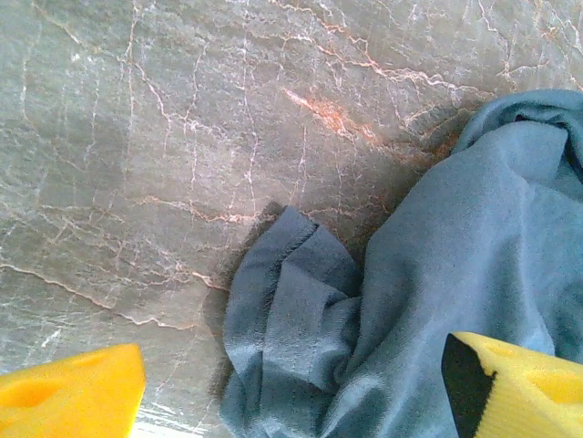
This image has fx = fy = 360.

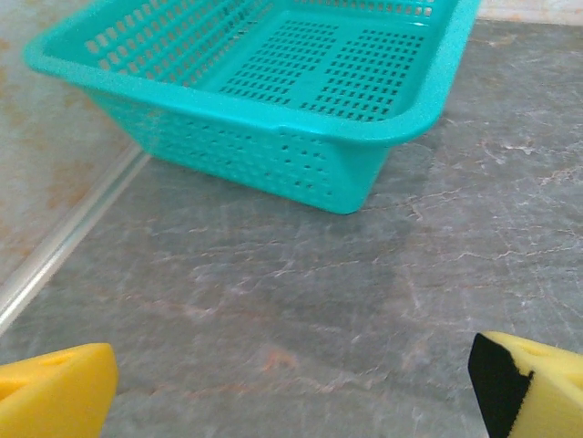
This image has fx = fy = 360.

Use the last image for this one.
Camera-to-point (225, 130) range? The camera is 0.205 m from point (225, 130).
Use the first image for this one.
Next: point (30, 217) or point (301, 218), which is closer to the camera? Should be point (30, 217).
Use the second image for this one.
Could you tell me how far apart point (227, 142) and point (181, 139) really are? The distance is about 0.045 m.
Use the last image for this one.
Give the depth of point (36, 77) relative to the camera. 0.288 m from the camera.
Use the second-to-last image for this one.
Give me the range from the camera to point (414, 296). Maybe 0.129 m.
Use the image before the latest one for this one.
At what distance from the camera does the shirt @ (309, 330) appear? Depth: 0.134 m.
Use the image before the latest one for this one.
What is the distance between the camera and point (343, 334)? I'd estimate 0.135 m.
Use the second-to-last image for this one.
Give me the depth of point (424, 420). Close to 0.129 m.
